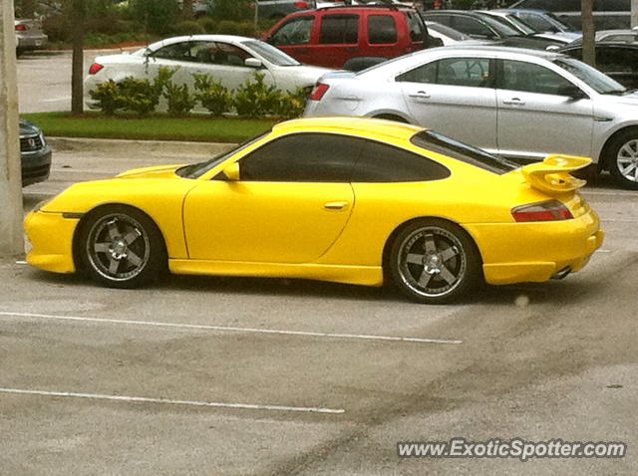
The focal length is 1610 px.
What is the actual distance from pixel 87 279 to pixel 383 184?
8.12 feet

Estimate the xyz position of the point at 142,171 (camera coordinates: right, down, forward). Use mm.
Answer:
(-1372, -514, 12500)

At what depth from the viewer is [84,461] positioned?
7.30 m

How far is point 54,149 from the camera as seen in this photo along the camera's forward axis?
22484 mm

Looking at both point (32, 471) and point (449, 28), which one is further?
point (449, 28)

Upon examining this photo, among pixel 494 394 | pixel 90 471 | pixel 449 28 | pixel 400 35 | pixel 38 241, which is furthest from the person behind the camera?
pixel 449 28

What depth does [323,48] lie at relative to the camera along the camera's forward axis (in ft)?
95.5

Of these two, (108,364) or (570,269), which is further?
(570,269)

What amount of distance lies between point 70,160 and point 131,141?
1219 mm

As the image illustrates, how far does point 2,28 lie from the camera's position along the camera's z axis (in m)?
13.1

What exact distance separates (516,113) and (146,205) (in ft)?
25.2

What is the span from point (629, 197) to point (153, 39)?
30936 mm

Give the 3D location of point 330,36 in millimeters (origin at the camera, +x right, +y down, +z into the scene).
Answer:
(208, -3658, 29203)

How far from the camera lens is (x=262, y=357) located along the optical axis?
9625 millimetres

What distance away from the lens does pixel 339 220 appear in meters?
11.5

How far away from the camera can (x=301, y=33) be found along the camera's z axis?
29406mm

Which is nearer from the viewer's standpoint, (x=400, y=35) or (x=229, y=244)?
(x=229, y=244)

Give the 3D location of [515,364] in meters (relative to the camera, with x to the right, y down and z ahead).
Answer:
(1.15, 0.74, 9.38)

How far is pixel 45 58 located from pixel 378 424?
37965 mm

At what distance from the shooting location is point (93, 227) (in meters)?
11.9

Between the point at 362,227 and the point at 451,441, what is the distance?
3949 mm

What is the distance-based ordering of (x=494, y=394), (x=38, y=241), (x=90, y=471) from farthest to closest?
(x=38, y=241)
(x=494, y=394)
(x=90, y=471)

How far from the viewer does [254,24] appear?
44594mm
